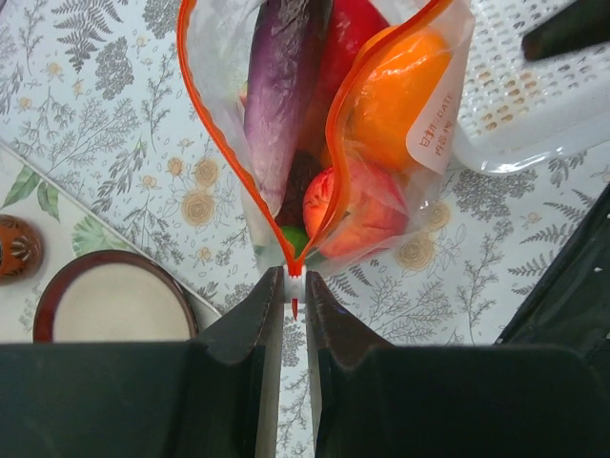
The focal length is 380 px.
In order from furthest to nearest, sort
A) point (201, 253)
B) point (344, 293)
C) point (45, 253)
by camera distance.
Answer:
point (45, 253) → point (201, 253) → point (344, 293)

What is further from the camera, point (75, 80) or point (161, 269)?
point (75, 80)

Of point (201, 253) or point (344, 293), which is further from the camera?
point (201, 253)

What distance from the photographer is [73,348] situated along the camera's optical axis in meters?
0.03

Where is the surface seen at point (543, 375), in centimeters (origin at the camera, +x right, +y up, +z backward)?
(2.1, -1.2, -3.2)

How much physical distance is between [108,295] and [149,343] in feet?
1.45

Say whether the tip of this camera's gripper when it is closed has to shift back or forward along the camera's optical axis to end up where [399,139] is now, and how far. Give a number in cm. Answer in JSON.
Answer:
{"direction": "forward", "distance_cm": 3.8}

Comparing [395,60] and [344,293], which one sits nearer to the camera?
[395,60]

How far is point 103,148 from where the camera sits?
443mm

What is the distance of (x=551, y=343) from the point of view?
0.35 metres

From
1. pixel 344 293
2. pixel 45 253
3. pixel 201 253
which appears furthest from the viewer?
pixel 45 253

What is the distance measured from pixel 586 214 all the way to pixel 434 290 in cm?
15.7

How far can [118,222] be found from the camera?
0.44 metres

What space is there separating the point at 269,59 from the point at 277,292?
0.446ft

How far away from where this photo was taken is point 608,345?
0.34m

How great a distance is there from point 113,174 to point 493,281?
432mm

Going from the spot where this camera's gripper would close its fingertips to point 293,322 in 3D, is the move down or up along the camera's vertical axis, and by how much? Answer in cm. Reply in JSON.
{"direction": "down", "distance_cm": 7.7}

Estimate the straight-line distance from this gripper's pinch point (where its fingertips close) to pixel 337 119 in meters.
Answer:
0.08

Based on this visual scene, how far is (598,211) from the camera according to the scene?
346mm

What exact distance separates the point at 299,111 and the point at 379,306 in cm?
24.1

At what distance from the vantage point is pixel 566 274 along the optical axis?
0.35 m

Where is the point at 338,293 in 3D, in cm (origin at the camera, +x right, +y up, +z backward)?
(4.3, -6.3, -39.1)

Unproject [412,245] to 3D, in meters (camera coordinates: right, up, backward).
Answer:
(0.116, -0.013, -0.377)

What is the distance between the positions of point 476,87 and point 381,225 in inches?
10.03

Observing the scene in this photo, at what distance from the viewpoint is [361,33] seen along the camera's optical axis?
7.99 inches

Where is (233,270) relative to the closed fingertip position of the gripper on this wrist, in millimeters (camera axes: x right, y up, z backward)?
(-70, -24, -263)

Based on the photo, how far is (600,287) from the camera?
34.5 centimetres
